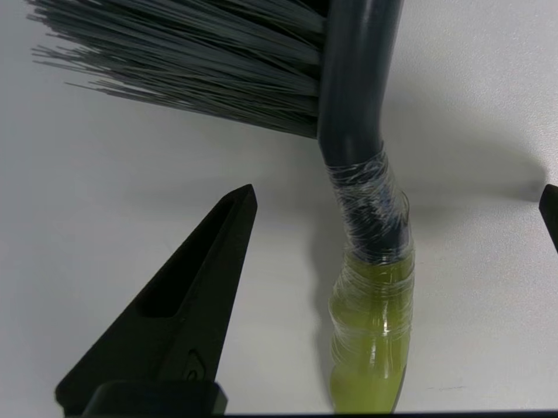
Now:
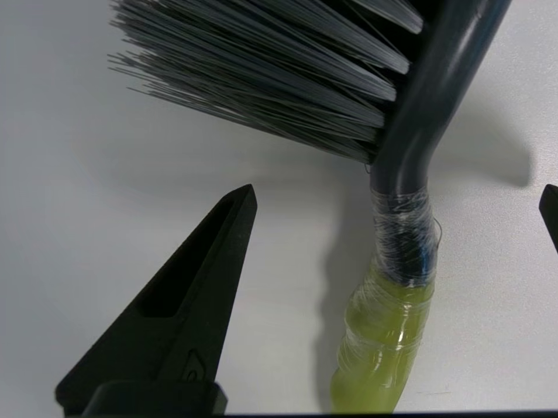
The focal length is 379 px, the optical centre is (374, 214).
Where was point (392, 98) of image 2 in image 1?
[316, 61]
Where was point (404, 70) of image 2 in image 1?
[319, 28]
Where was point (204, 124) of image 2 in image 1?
[175, 124]
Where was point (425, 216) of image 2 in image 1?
[385, 188]
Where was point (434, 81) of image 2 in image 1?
[350, 34]
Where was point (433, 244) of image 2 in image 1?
[400, 218]
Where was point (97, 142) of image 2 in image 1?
[85, 153]
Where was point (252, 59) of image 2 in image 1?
[171, 39]
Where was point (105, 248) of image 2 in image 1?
[106, 255]
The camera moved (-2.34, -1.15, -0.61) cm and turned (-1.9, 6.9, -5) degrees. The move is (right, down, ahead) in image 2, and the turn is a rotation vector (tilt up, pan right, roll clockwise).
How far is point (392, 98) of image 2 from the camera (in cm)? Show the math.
Match in image 1: (316, 61)
Lens distortion: small
Corrected for the turn = (316, 61) rotated by (1.9, -6.9, 5) degrees = (282, 36)
Disparity in x = 282 - 392 = -110 px
Pixels from centre = 282 - 374 = -92 px
Depth = (focal length · move right - pixels from centre · move ahead) / disparity = (379 · (-2.34) - (-92) · (-0.61)) / (-110) = (-886.86 - 56.12) / (-110) = -942.98 / (-110) = 8.6 cm
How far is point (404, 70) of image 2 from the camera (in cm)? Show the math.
Match in image 1: (319, 28)
Lens distortion: small
Corrected for the turn = (319, 28) rotated by (1.9, -6.9, 5) degrees = (288, 1)
Disparity in x = 288 - 404 = -116 px
Pixels from centre = 288 - 374 = -86 px
Depth = (focal length · move right - pixels from centre · move ahead) / disparity = (379 · (-2.34) - (-86) · (-0.61)) / (-116) = (-886.86 - 52.46) / (-116) = -939.32 / (-116) = 8.1 cm
